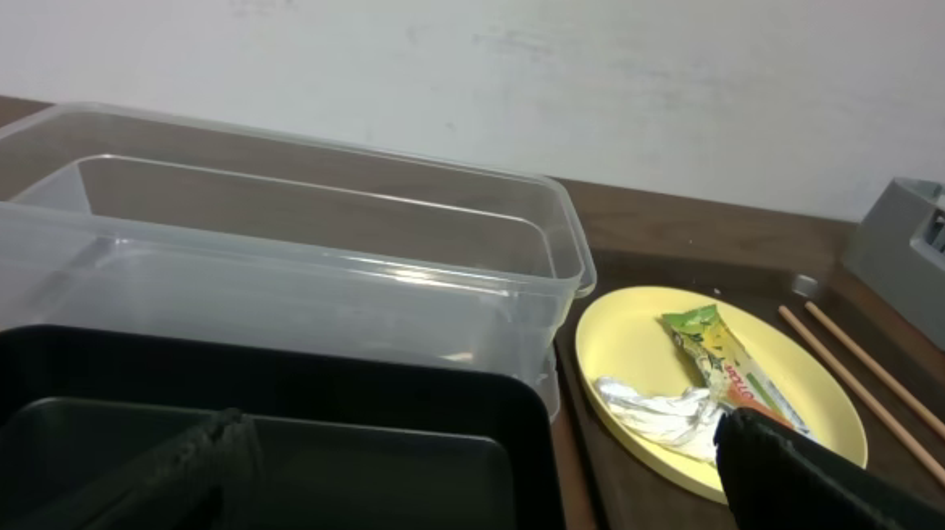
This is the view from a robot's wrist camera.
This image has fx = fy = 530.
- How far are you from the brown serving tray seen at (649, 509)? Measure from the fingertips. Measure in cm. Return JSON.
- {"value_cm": 21.9}
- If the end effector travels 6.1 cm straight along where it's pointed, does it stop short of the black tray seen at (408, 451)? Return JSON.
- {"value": true}
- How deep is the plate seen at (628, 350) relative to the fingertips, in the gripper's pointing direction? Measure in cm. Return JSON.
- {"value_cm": 23.1}
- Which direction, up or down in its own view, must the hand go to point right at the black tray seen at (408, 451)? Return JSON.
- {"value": "down"}
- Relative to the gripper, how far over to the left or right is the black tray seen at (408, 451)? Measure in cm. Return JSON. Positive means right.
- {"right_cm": -4.0}
